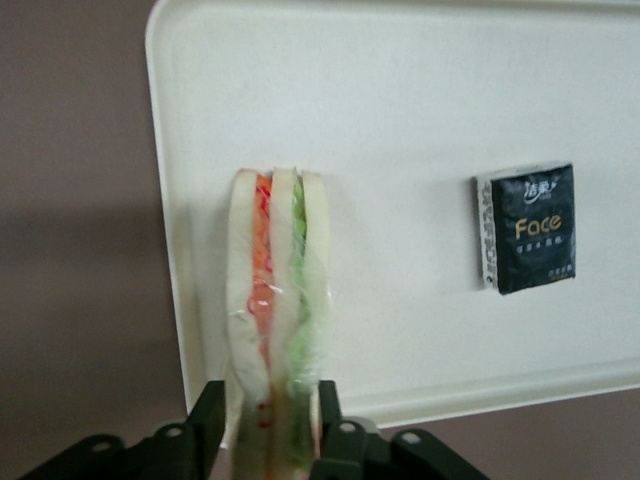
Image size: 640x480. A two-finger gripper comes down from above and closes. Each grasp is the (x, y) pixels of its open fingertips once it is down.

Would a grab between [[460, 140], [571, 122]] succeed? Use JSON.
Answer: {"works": false, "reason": "misses"}

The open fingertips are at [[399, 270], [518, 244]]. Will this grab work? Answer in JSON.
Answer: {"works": false, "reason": "finger_hits_object"}

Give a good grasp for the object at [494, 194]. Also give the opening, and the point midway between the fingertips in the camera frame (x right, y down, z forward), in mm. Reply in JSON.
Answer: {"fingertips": [[463, 247], [576, 226]], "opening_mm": 84, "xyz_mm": [132, -6, 256]}

